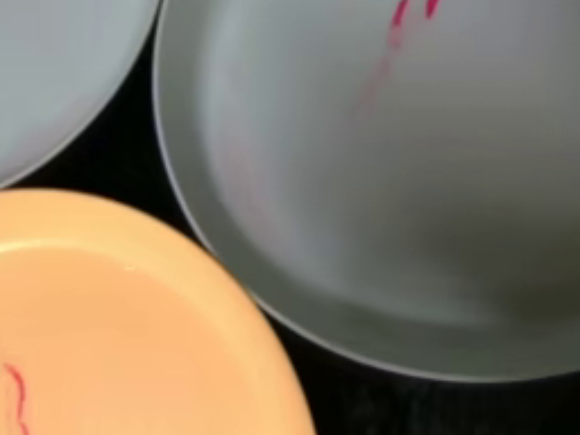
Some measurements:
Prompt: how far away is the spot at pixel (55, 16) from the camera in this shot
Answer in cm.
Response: 24.3

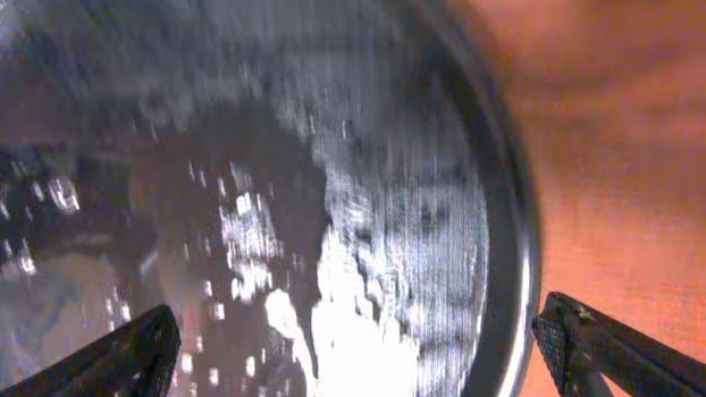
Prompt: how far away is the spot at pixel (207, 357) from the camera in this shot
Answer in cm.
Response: 19.6

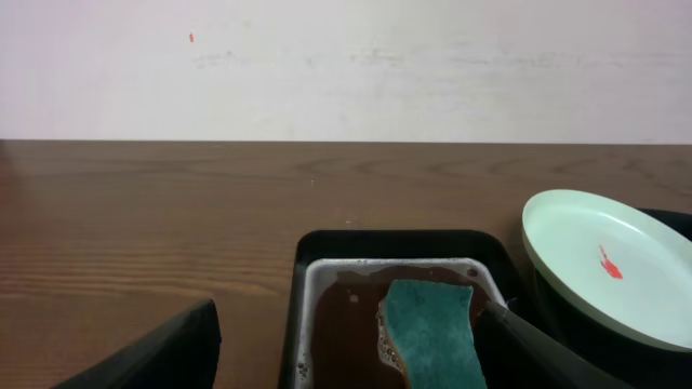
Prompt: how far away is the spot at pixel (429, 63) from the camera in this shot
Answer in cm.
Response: 54.1

